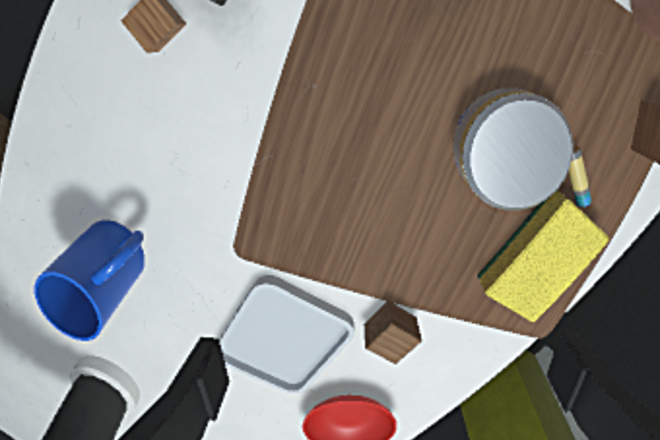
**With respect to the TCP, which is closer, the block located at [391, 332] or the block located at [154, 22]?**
the block located at [391, 332]

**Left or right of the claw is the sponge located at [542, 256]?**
right

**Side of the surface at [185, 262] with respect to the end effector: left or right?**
left

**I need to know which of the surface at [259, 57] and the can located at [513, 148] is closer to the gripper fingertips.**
the can located at [513, 148]

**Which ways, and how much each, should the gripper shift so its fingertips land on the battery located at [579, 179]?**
16.4 cm right; 0.8 cm up; 18.9 cm forward

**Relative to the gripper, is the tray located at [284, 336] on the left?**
yes

